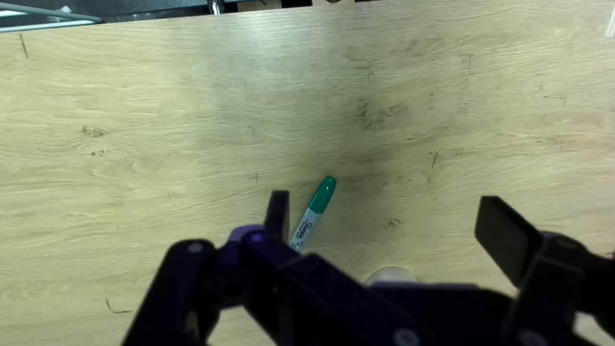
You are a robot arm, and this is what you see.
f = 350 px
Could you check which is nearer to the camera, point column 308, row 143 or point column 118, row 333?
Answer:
point column 308, row 143
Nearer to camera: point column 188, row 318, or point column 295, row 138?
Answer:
point column 188, row 318
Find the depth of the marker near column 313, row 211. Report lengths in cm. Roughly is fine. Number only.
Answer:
48
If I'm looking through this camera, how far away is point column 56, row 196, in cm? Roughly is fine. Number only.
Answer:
46
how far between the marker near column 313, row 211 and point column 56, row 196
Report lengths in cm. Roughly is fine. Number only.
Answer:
34
